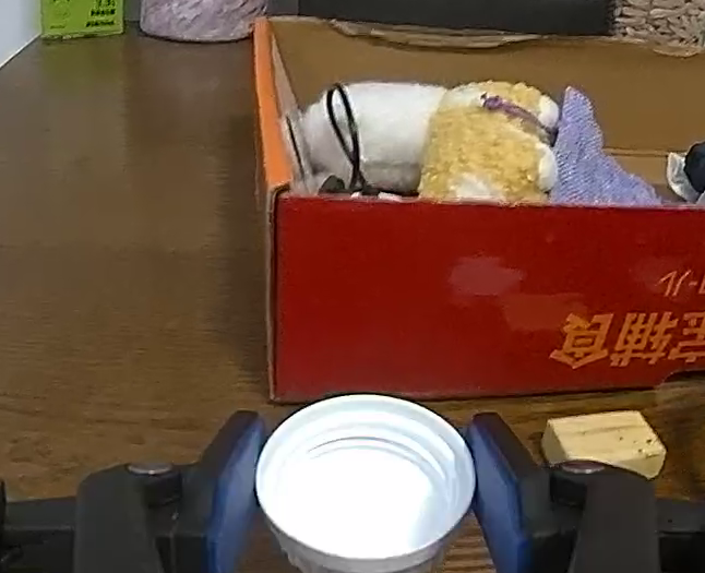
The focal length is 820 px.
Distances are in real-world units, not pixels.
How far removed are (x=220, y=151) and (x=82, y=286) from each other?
15.1 cm

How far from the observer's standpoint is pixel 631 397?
262 millimetres

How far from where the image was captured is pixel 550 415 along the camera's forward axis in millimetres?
251

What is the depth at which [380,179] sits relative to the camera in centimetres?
37.1

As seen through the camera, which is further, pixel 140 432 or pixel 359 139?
pixel 359 139

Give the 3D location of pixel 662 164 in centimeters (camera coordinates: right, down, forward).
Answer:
(18.2, -7.0, 45.0)

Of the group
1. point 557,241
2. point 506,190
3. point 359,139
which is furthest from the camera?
point 359,139

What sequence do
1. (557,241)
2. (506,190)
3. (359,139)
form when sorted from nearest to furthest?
(557,241)
(506,190)
(359,139)

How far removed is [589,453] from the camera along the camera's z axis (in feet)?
0.722

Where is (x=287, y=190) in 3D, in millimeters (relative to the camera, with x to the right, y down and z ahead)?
(-17, -25, 214)

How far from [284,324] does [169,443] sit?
0.162ft

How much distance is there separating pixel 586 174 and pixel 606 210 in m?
0.133

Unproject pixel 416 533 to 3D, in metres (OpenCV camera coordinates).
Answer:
(0.010, 0.041, 0.132)

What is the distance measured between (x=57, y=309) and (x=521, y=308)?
0.166m

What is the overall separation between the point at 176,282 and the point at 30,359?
0.070 meters

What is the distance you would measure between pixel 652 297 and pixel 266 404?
12.4cm

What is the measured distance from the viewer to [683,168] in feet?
1.263

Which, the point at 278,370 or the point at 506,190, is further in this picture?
the point at 506,190

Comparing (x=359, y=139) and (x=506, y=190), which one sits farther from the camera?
(x=359, y=139)

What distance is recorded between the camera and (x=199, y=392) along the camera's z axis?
25.5 centimetres

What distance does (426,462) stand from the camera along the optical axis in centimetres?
14.2

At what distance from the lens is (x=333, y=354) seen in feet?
0.779

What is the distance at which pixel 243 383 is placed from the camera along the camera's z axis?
0.856 feet
